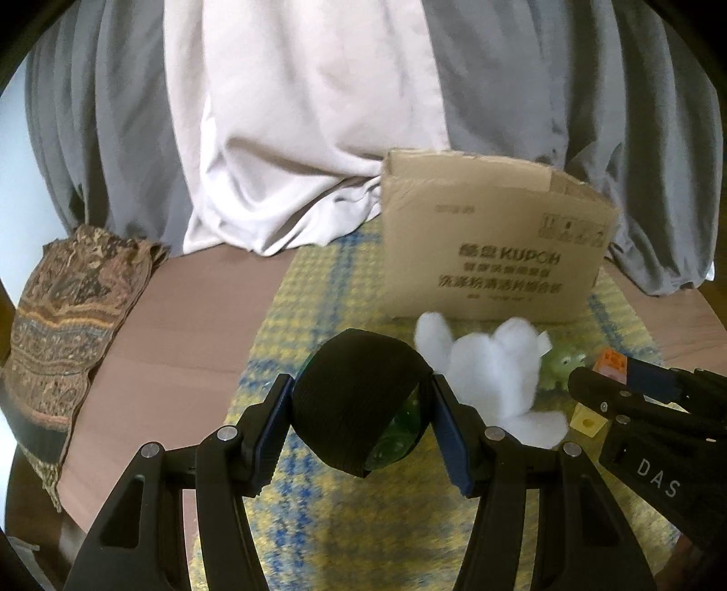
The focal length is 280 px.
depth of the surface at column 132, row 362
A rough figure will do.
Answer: 11 in.
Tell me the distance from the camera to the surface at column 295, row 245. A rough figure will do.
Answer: 17 in.
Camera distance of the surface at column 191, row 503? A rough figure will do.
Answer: 6 in.
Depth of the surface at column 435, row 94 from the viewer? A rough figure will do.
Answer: 15 in.
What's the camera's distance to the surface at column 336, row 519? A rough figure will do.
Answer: 6 in.
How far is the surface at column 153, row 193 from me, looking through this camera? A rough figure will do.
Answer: 18 in.
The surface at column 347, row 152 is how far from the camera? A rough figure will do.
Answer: 16 in.
